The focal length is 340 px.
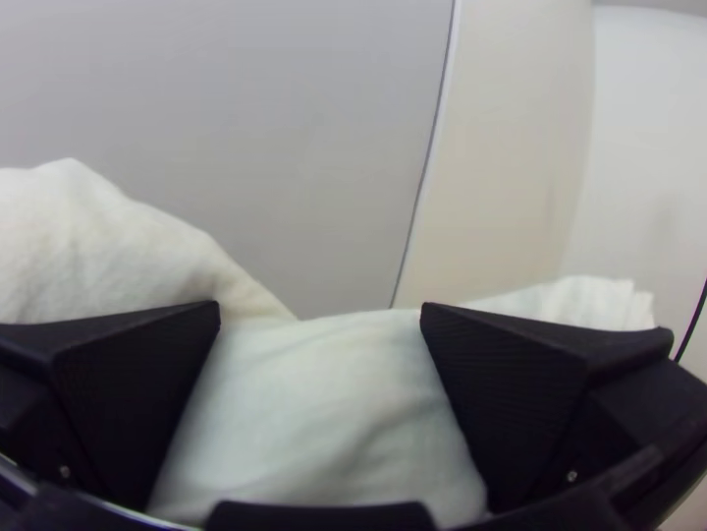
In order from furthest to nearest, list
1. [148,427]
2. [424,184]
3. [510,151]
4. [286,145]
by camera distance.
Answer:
[510,151] > [424,184] > [286,145] > [148,427]

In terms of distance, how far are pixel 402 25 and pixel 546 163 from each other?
2.138 feet

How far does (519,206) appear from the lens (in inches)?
31.83

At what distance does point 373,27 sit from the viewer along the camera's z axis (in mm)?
395

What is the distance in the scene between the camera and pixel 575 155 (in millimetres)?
979

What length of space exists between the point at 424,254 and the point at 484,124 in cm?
29.3

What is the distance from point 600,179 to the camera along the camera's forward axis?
41.29 inches

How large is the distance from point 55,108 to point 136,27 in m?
0.126

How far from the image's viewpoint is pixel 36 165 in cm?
22.8

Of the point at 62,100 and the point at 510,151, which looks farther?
the point at 510,151

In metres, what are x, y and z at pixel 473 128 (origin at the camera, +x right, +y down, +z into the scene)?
(0.242, -0.260, 0.593)

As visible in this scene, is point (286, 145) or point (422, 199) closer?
point (286, 145)

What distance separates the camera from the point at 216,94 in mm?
323

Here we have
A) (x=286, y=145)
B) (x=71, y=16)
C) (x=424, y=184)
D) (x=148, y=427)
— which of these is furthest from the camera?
(x=424, y=184)

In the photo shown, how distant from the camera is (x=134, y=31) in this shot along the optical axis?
236mm

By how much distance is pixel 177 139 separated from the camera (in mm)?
319

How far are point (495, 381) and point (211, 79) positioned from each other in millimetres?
386

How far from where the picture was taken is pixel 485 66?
0.553 m

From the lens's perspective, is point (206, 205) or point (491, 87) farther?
point (491, 87)

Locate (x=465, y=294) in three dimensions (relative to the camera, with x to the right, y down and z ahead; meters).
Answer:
(0.274, 0.075, 0.792)

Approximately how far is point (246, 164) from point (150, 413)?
361 millimetres

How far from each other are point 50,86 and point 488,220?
82.6cm

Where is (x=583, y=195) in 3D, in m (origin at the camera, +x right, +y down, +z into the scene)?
(0.946, -0.250, 1.120)
